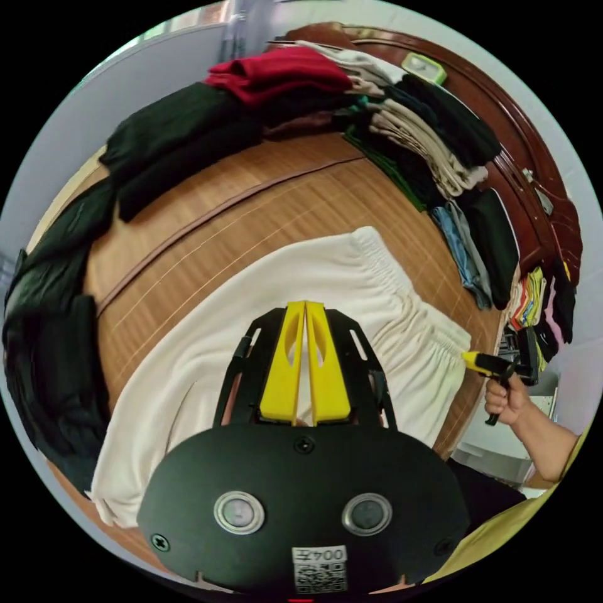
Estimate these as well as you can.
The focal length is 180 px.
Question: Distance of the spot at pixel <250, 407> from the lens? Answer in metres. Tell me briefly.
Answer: 0.061 m.

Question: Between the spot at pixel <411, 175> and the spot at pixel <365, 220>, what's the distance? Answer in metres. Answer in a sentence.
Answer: I'd say 0.232 m.

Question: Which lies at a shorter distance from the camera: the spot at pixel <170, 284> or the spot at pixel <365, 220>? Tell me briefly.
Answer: The spot at pixel <170, 284>, it seems.

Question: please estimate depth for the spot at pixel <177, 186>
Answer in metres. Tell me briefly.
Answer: Estimated at 0.236 m.

